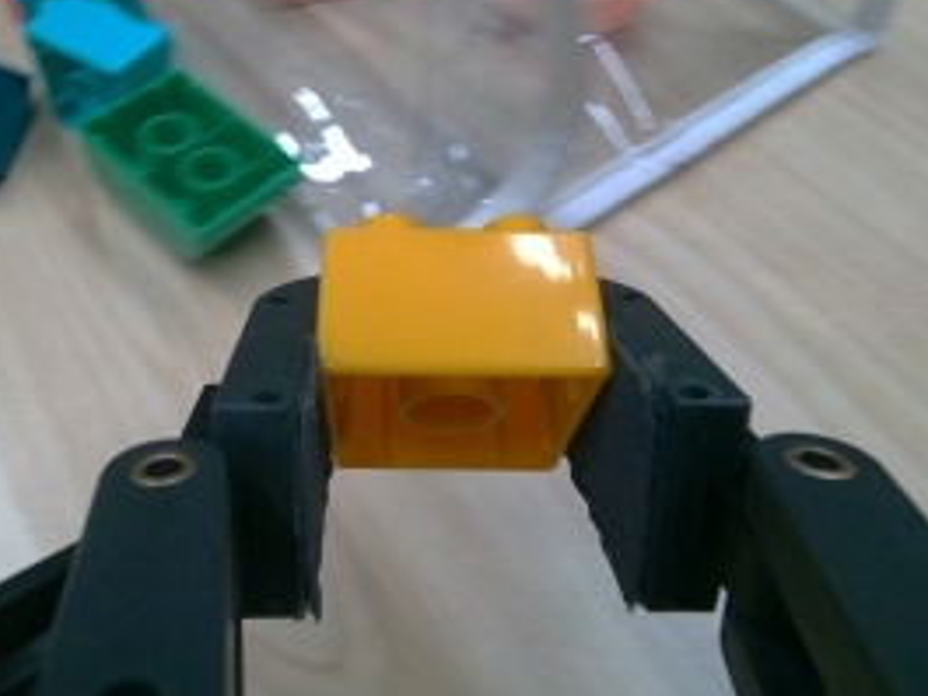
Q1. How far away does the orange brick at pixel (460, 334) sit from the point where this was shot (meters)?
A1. About 0.08m.

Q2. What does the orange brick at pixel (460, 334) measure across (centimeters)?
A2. About 3cm across.

